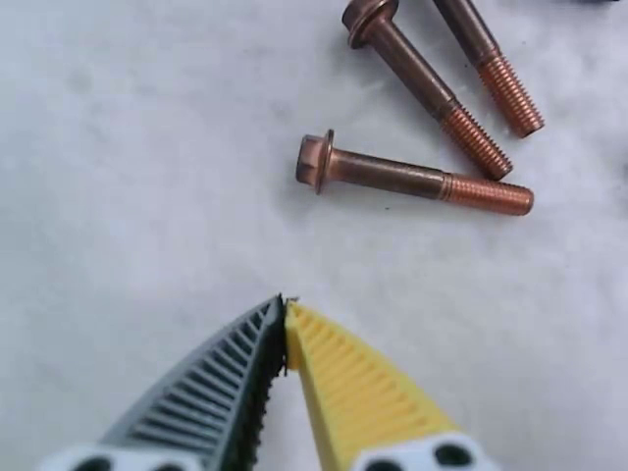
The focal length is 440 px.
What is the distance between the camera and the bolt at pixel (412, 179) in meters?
0.139
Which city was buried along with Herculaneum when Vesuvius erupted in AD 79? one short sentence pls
Pompeii was buried in that eruption.
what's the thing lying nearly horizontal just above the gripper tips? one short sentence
It's a copper-colored flanged hex bolt.
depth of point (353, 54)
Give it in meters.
0.159
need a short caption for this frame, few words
Gripper near loose fasteners on pale surface
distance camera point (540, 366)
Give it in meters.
0.138
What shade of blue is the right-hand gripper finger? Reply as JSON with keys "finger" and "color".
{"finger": "right", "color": "yellow, not blue"}
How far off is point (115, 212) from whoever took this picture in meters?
0.152
